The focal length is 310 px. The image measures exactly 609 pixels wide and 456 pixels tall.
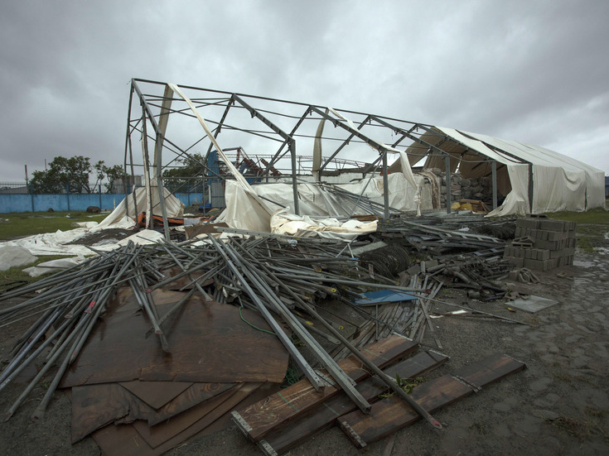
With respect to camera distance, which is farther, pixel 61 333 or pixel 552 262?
pixel 552 262

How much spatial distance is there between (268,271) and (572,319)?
3.98 m

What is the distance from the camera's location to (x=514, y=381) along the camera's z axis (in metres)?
2.83

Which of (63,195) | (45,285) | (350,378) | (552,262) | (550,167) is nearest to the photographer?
(350,378)

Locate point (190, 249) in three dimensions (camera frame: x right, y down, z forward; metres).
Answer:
(-2.03, 0.38, 5.46)

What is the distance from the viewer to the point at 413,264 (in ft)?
23.7

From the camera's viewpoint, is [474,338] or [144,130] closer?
[474,338]

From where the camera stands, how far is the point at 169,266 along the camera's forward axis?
4.63 metres

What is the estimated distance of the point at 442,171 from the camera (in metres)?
20.8

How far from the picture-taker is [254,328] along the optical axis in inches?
120

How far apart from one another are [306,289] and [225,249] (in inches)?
64.6

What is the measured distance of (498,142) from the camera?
20.2m

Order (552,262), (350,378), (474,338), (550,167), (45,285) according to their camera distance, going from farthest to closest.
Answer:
(550,167), (552,262), (45,285), (474,338), (350,378)

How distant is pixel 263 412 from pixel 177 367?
826mm

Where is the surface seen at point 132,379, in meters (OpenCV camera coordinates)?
(-1.37, 1.21, 2.44)

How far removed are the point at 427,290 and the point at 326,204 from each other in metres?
8.67

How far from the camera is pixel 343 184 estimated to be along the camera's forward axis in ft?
50.7

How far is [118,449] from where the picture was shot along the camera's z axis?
2.03 metres

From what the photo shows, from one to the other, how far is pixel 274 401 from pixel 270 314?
97 centimetres

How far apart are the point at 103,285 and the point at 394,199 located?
1521 centimetres

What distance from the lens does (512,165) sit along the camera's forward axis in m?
16.4

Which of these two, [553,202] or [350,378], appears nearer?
[350,378]

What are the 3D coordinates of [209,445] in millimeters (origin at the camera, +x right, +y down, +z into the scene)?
(-655, 1492, 2112)
